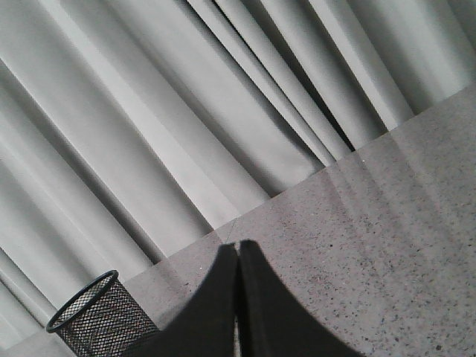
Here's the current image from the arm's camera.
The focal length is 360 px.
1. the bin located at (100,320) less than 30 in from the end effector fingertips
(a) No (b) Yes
(b)
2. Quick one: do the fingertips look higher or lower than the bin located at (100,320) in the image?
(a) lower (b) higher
(b)
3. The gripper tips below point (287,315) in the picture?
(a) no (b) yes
(a)
